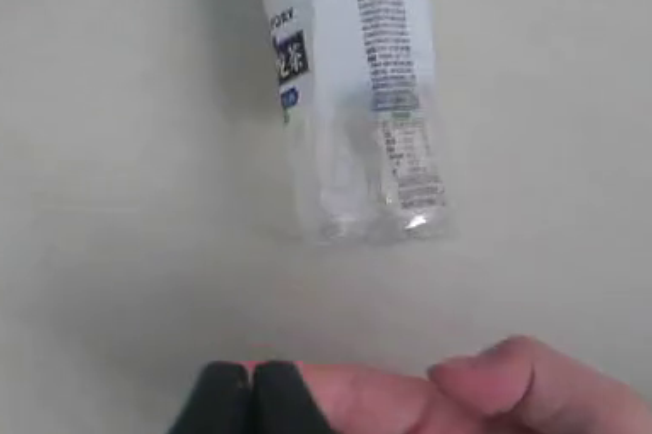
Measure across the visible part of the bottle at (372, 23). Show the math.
Real span ≈ 6.2 cm
Opposite edges: (270, 36), (429, 17)
Span in pixels = √((429 − 270)² + (36 − 17)²) = 160 px
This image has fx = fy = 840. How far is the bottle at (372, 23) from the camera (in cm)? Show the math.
Depth = focal length × real span / span in pixels = 840 × 6.2 / 160 = 32.5 cm
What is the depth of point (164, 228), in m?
0.383
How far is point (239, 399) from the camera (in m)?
0.103
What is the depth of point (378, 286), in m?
0.366
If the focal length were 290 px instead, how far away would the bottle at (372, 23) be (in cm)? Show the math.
Depth = focal length × real span / span in pixels = 290 × 6.2 / 160 = 11.2 cm
